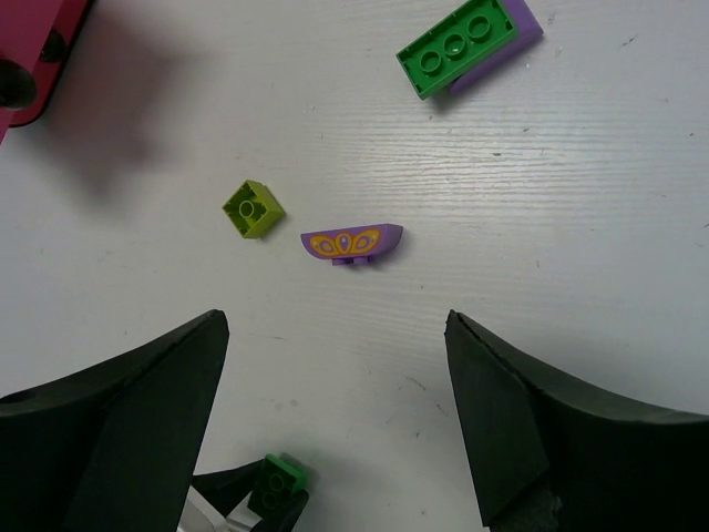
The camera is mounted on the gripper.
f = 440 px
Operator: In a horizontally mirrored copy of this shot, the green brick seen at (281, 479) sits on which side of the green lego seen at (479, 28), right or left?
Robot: right
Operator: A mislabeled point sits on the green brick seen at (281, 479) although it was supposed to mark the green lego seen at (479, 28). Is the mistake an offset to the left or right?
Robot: left
